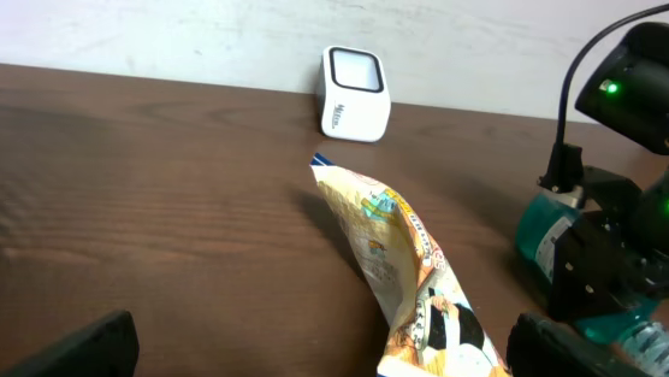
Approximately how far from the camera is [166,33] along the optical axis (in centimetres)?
51.4

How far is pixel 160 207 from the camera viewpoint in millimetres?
339

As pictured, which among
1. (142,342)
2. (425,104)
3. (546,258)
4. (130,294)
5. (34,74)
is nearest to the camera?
(142,342)

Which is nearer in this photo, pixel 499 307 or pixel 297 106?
pixel 499 307

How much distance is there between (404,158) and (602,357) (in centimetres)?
45.9

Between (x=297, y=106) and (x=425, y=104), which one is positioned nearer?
(x=297, y=106)

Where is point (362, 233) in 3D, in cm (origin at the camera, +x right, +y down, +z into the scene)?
(2.0, 3.3, 28.8)

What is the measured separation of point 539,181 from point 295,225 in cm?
22.5

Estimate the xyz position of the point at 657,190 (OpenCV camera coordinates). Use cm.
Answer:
(21.9, 0.2, 27.0)

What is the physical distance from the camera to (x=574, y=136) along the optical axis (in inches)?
29.47

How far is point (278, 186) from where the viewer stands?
407 mm

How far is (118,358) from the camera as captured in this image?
0.281ft

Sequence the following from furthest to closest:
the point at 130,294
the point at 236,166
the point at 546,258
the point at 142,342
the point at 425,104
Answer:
1. the point at 425,104
2. the point at 236,166
3. the point at 546,258
4. the point at 130,294
5. the point at 142,342

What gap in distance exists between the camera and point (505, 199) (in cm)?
49.7

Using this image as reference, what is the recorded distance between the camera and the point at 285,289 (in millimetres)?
300

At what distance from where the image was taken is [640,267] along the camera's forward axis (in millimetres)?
268

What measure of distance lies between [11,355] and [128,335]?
191 mm

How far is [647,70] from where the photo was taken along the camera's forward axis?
247 millimetres

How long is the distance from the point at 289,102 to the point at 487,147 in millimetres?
312

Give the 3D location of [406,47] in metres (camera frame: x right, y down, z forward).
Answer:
(0.112, -0.222, 0.623)

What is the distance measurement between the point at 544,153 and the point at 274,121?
1.449 feet

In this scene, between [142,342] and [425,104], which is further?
[425,104]

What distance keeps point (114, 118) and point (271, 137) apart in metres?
0.179
